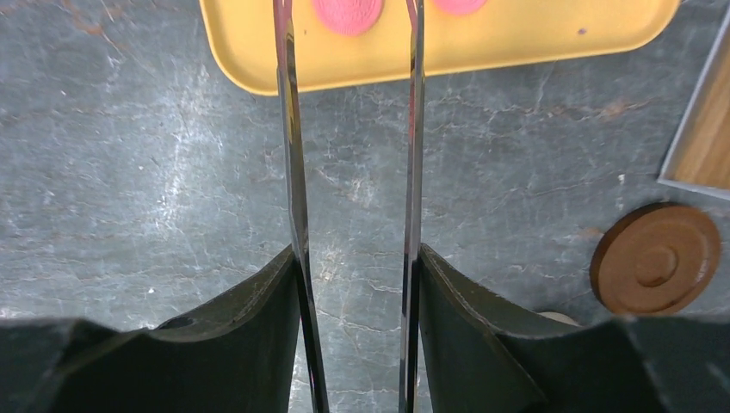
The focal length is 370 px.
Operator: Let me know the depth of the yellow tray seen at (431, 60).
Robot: 249 mm
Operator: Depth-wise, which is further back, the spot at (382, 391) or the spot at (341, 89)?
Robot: The spot at (382, 391)
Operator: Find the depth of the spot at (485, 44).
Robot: 250 mm
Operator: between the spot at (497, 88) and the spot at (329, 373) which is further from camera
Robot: The spot at (329, 373)
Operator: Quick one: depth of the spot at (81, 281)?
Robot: 276 mm
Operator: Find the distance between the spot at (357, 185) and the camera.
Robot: 275 mm
